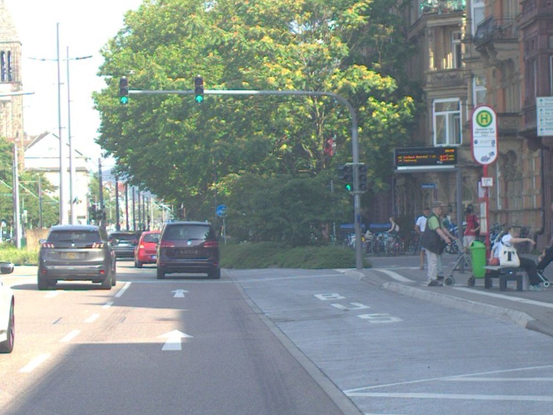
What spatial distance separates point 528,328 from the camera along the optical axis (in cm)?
2479

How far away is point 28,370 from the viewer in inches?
765

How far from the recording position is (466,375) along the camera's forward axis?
1775 cm

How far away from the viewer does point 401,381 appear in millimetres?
17663

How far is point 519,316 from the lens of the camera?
27024 millimetres

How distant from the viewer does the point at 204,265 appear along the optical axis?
55.3m

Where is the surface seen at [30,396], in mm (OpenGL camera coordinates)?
(-2123, -1622, -16552)

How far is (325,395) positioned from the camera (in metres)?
16.7

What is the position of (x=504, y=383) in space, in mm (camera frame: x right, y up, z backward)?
(2004, -1532, -16937)

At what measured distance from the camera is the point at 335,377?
18.8 metres

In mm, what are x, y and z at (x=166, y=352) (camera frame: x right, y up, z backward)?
(-1300, -1701, -22652)

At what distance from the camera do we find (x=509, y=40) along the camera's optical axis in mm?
74515
